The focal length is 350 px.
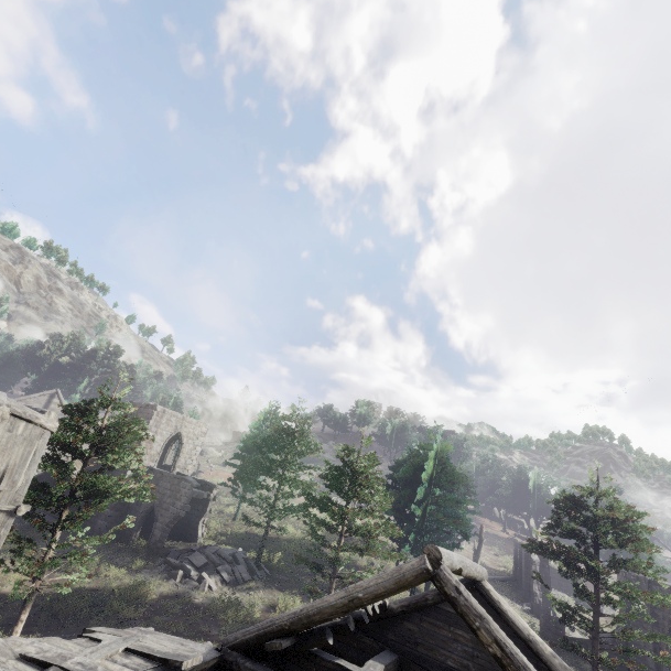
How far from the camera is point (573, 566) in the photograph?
60.5 feet

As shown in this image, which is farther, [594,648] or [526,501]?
[526,501]

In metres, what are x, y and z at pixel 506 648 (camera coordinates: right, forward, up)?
(2.90, 5.96, -5.35)

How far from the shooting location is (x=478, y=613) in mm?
6338

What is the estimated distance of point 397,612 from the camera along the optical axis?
10.6m

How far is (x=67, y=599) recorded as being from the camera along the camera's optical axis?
50.5 feet

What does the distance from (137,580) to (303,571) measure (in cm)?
1083

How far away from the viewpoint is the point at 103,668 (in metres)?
5.93

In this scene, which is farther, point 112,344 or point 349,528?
point 112,344

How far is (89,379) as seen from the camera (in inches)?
2191

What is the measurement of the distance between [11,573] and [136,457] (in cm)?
1010

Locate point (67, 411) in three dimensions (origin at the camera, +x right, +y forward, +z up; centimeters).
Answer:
(-1183, 1528, -341)

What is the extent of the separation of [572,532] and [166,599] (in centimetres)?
2103

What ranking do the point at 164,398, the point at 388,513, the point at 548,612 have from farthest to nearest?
the point at 164,398, the point at 548,612, the point at 388,513

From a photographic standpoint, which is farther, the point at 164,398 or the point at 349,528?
the point at 164,398

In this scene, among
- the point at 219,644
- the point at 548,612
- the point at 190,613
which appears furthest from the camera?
the point at 548,612

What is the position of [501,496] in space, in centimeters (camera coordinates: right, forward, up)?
(3302, 7025, -3230)

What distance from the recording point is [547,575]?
33347mm

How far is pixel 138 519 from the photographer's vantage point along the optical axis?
81.5ft

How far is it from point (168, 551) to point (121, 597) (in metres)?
6.35

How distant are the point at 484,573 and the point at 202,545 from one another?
21982mm

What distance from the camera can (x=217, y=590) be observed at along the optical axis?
19.3m

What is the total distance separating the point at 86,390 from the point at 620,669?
6768 cm
